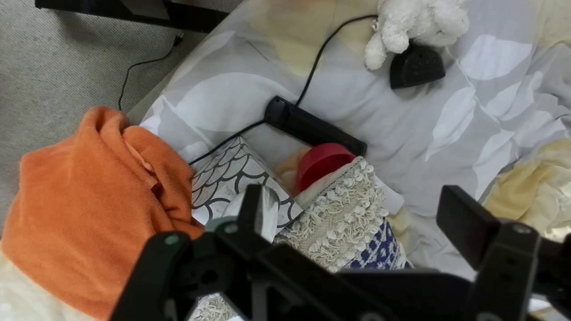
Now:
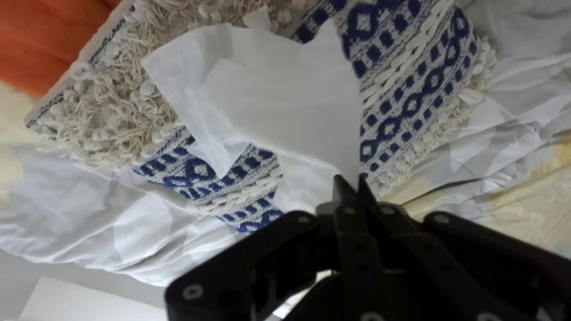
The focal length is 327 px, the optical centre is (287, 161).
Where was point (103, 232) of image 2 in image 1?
out of view
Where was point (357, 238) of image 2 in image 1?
on the gripper
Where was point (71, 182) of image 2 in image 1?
out of view
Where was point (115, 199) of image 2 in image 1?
out of view
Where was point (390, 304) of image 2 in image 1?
on the gripper
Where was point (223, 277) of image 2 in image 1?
on the gripper
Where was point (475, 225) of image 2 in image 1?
on the gripper
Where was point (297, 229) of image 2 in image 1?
on the gripper
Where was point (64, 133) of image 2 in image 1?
out of view
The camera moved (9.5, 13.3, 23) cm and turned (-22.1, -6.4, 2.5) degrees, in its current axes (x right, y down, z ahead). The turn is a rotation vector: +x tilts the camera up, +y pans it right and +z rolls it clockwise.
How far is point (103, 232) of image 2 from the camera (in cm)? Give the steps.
Match in image 1: out of view, so can't triangulate
Depth: about 55.3 cm
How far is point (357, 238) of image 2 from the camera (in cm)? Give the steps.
Match in image 1: it moves with the camera, so can't triangulate
Depth: about 10.1 cm
